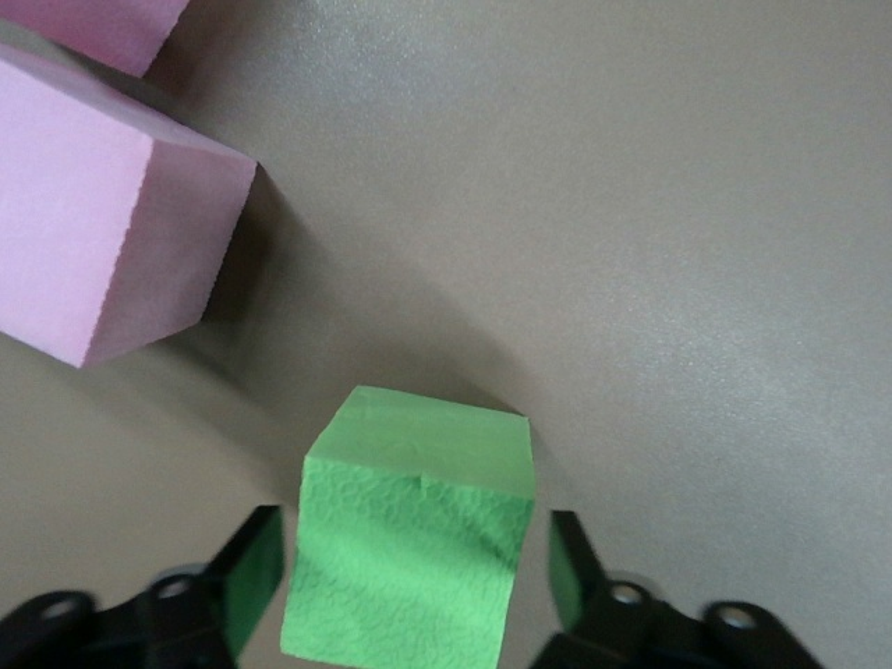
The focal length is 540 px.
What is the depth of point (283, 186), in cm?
17.7
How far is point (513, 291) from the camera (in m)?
0.180
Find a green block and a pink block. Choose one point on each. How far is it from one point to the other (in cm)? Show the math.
Green block: pixel (420, 487), depth ≈ 13.0 cm
Pink block: pixel (121, 202), depth ≈ 12.1 cm
Offset in the image plane ≈ 9.4 cm
Depth offset = 13.0 − 12.1 = 0.9 cm
Straight-line distance = √(offset in the image plane² + depth offset²) = √(9.4² + 0.9²) = 9.4 cm
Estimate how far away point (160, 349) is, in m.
0.191
